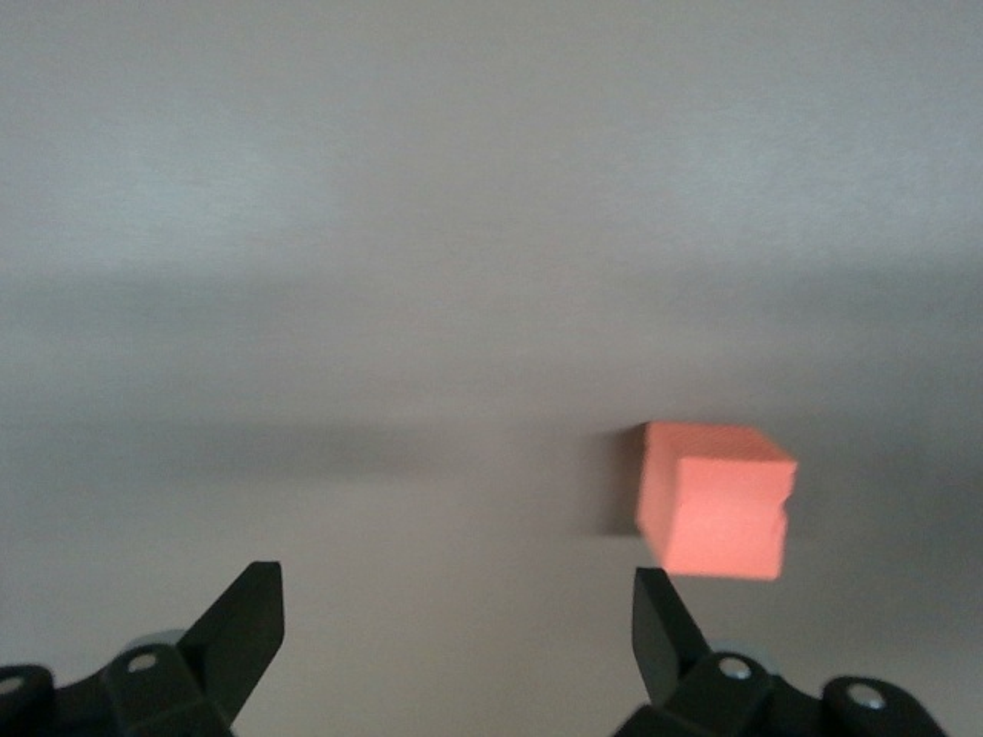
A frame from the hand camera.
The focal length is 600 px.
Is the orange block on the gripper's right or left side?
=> Should be right.
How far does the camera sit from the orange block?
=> Approximately 29.2 cm.
